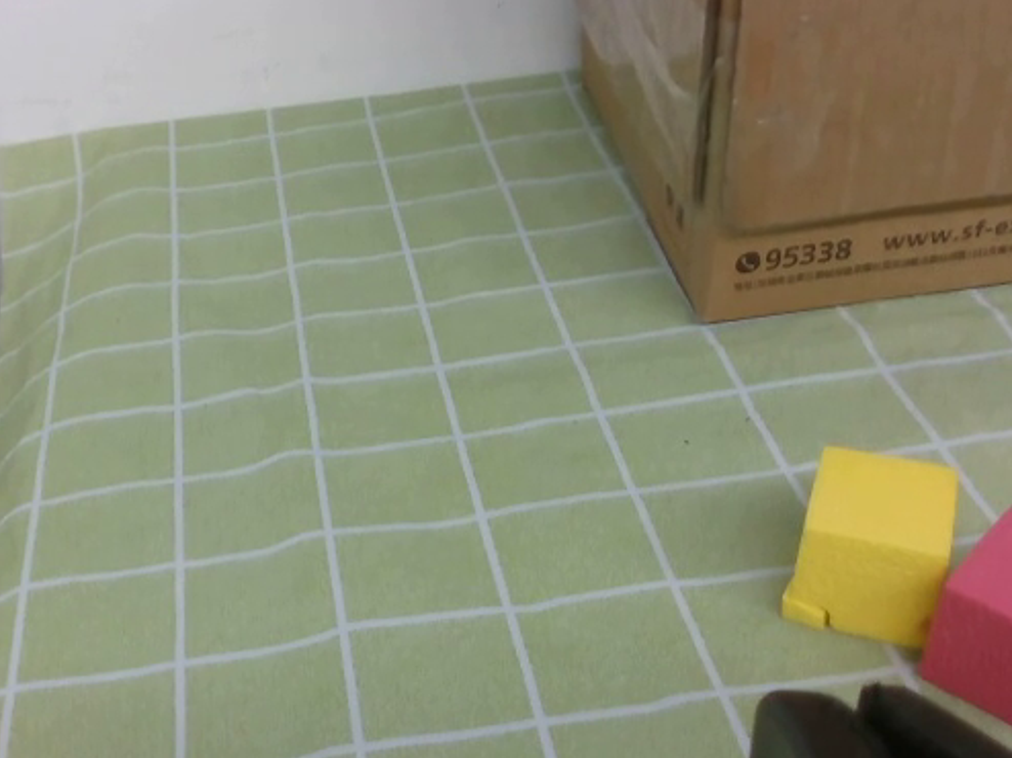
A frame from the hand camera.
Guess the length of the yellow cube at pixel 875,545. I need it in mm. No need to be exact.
51
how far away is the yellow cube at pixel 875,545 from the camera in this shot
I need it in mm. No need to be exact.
327
